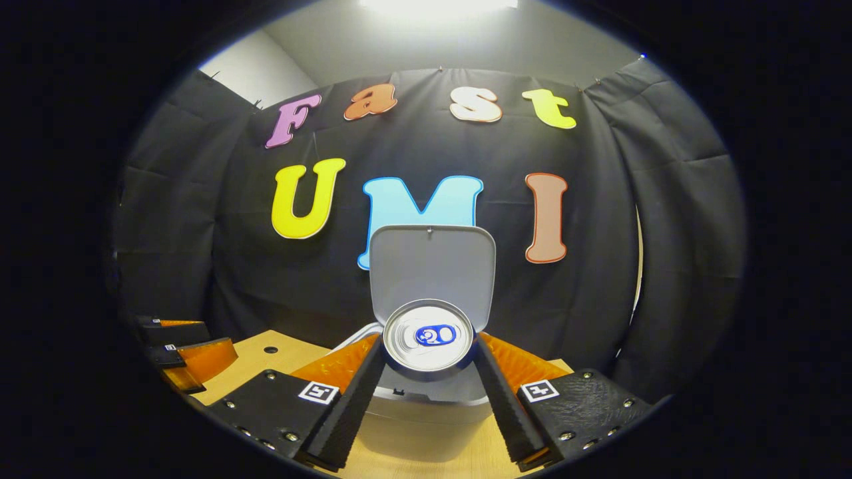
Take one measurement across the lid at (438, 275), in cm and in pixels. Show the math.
Real span ≈ 18.8 cm
Edges: (370, 271), (493, 280)
Apparent span = sqrt((493 - 370)^2 + (280 - 271)^2) = 123 px
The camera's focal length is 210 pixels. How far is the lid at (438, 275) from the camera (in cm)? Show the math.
Distance from the camera = focal length * real span / apparent span = 210 * 18.8 / 123 = 32.1 cm
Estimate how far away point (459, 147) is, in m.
0.562
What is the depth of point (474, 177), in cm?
54.8
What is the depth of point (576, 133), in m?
0.522
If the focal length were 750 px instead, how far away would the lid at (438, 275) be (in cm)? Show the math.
Distance from the camera = focal length * real span / apparent span = 750 * 18.8 / 123 = 114.6 cm
